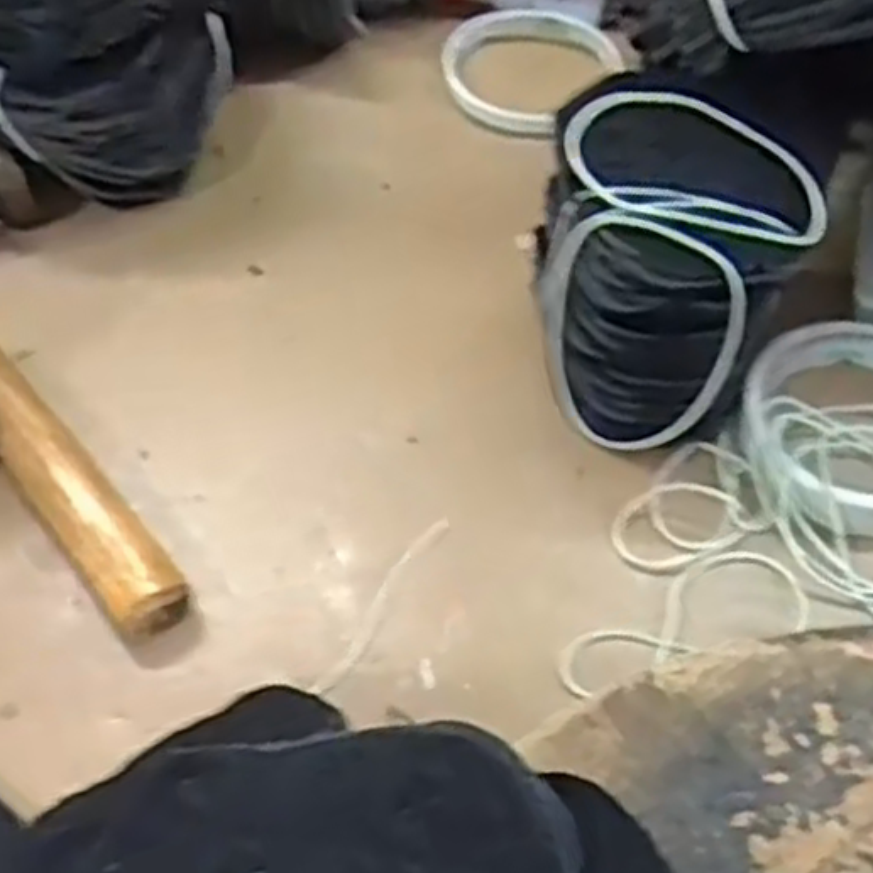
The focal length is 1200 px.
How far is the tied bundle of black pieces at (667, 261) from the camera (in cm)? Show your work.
Endpoints: (653, 73), (651, 450)
Physical size ≈ 14.0 cm
Apparent size = √((653 − 651)² + (450 − 73)²) = 377 px
Distance = focal length × physical size ÷ apparent size = 1200 × 14.0 ÷ 377 = 44.6 cm
